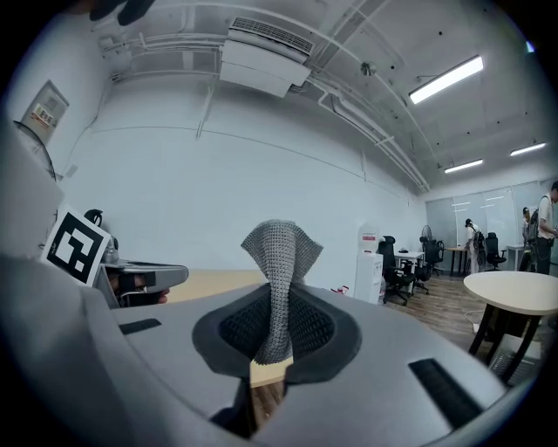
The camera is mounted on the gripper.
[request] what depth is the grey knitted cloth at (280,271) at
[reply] 97 mm
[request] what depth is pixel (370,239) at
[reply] 1689 mm
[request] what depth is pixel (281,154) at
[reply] 1517 mm
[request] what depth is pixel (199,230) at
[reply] 1091 mm
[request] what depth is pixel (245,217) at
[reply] 1267 mm
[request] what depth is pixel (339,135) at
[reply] 2019 mm
